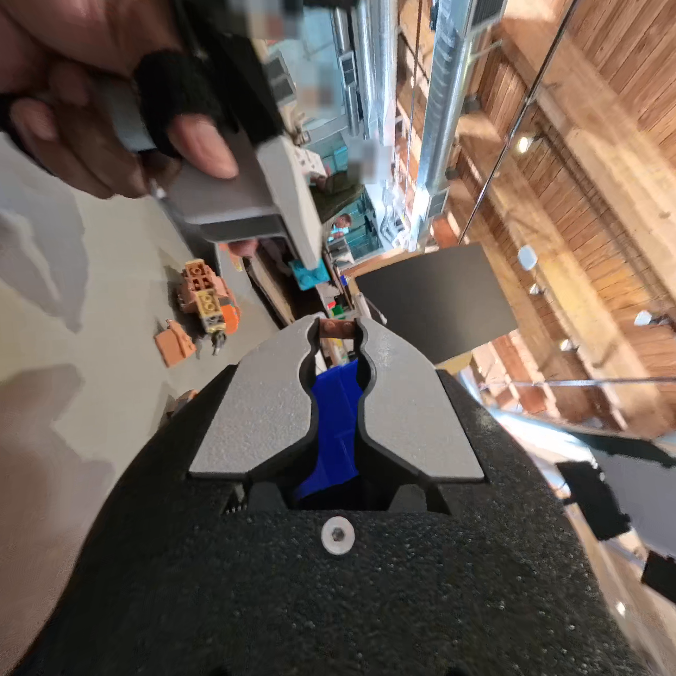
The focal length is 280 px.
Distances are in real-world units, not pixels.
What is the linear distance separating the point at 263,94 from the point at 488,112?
4922 millimetres

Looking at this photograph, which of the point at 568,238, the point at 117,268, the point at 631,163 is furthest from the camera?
the point at 568,238

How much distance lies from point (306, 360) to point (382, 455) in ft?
0.139

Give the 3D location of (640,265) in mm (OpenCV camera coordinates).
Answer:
(2730, -657, 2562)

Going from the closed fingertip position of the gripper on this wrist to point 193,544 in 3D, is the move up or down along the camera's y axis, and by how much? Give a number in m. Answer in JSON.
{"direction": "down", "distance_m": 0.044}

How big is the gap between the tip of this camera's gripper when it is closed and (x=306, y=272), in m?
0.032

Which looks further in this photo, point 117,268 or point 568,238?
point 568,238

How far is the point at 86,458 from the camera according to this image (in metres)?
0.137

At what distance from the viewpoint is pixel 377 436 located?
0.237 ft

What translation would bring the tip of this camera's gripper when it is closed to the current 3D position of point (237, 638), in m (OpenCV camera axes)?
(-0.013, 0.050, -0.105)

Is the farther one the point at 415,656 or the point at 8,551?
the point at 8,551

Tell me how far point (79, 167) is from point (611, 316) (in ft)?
13.962

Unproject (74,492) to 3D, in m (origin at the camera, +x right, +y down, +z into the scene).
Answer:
(-0.118, 0.069, 0.127)

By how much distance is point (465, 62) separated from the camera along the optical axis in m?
2.614

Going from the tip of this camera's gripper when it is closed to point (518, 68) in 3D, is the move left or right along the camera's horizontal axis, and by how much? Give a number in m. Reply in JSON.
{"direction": "right", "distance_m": 1.595}

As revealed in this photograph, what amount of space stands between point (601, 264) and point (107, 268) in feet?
13.301

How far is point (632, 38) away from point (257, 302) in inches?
132.13

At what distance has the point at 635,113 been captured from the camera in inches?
84.14

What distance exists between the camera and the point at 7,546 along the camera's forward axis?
0.333ft

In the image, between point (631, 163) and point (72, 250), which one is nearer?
point (72, 250)

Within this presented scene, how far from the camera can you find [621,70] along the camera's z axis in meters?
2.111

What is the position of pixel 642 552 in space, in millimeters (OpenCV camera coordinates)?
(4013, 2837, 3743)

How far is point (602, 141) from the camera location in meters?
2.163

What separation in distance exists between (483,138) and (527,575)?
15.786 ft

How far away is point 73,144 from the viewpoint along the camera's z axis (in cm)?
12.4

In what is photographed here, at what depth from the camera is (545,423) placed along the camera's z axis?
390.8cm

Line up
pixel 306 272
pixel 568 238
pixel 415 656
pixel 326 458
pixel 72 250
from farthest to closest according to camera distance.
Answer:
pixel 568 238 → pixel 326 458 → pixel 72 250 → pixel 306 272 → pixel 415 656
